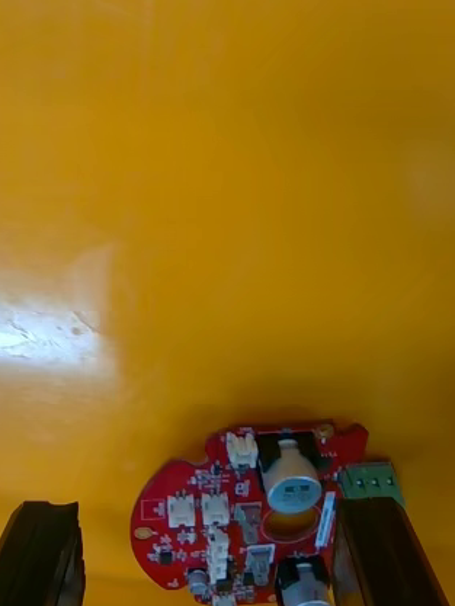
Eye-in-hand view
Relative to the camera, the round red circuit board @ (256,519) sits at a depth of 18.9 cm.
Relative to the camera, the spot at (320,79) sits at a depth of 12.9 cm.
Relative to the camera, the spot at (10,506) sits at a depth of 21.2 cm.
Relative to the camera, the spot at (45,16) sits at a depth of 12.3 cm.
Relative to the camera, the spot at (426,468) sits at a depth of 19.5 cm.
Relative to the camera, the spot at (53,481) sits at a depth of 20.4 cm.
